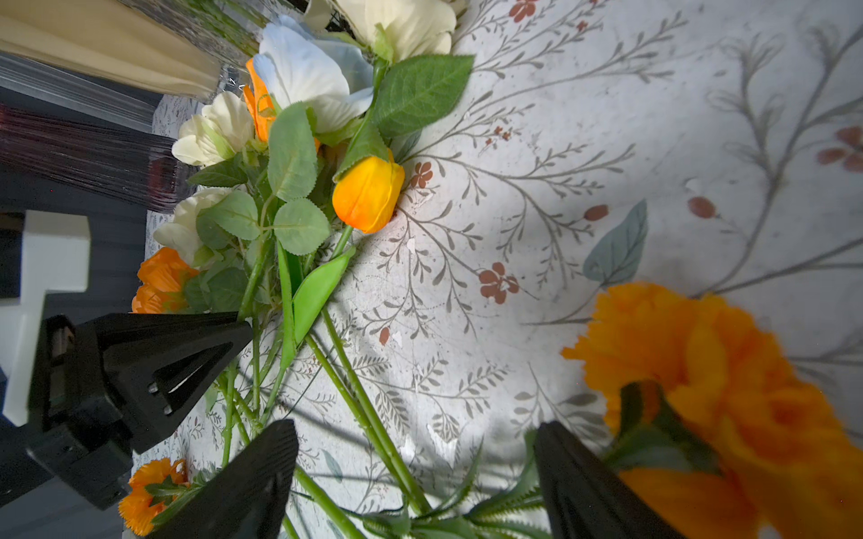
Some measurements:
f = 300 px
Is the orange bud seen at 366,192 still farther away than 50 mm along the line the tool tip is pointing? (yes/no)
yes
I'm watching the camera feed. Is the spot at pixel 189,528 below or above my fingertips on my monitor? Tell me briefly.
In the photo, the spot at pixel 189,528 is below the fingertips.
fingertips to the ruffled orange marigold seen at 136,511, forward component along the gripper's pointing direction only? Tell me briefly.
113 mm in the pointing direction.
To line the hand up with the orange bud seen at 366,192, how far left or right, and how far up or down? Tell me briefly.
Move the gripper 30 mm left and 46 mm up.
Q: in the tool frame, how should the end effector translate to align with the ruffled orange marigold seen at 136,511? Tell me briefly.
The move is 302 mm left and 278 mm down.
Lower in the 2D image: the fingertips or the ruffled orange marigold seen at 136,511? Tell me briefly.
In the 2D image, the ruffled orange marigold seen at 136,511 appears lower than the fingertips.
